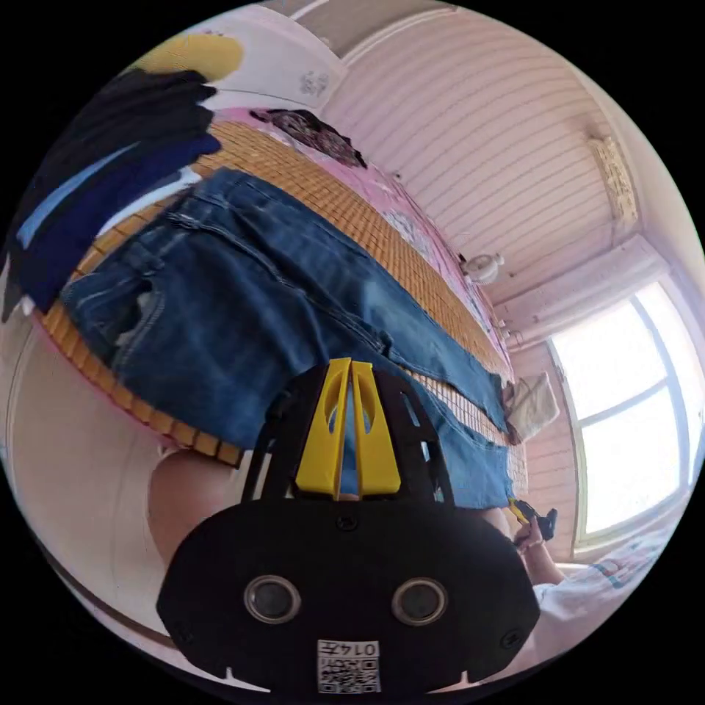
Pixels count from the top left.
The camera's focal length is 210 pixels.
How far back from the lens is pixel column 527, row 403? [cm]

approximately 66.4 cm

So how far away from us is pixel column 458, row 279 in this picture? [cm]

approximately 99.2 cm

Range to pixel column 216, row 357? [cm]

approximately 17.2 cm

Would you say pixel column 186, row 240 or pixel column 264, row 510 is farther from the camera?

pixel column 186, row 240

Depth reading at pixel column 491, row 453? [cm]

approximately 51.1 cm

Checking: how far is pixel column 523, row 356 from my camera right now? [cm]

approximately 149.5 cm

